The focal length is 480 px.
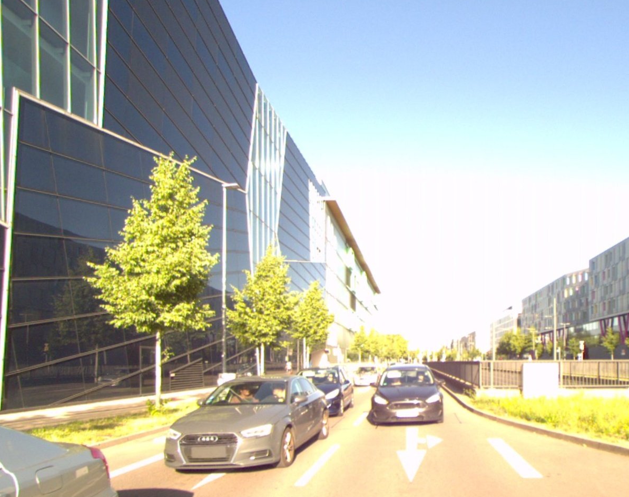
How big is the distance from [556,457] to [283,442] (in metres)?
4.48

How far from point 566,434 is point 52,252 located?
55.1 feet

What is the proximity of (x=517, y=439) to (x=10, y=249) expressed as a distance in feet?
50.5

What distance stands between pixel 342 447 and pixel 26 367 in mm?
11613

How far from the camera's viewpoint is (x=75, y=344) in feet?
60.3

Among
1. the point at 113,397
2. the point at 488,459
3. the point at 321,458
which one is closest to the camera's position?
the point at 488,459

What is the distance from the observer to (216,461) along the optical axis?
264 inches

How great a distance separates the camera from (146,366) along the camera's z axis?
72.7 feet

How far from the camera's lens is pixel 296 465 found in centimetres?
774

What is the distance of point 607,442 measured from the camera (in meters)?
7.26

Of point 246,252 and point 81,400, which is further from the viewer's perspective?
point 246,252

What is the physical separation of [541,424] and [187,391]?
20.1 metres

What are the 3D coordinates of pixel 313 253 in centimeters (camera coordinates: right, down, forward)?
(47, 73, 5771)

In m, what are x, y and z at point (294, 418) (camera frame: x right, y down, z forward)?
(-0.32, 2.76, 7.70)

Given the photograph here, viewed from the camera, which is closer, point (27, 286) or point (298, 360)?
point (27, 286)

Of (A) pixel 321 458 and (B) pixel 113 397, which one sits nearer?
(A) pixel 321 458

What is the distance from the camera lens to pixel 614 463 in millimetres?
6256

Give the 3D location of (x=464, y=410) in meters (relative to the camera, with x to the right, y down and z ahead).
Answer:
(4.75, 5.01, 13.97)

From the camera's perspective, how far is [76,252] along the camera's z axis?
753 inches

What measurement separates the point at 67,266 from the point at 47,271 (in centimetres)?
95

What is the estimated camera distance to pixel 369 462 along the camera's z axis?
7499 millimetres

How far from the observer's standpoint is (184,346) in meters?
25.7

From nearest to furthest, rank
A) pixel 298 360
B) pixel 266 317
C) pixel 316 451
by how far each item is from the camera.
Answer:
pixel 316 451
pixel 266 317
pixel 298 360
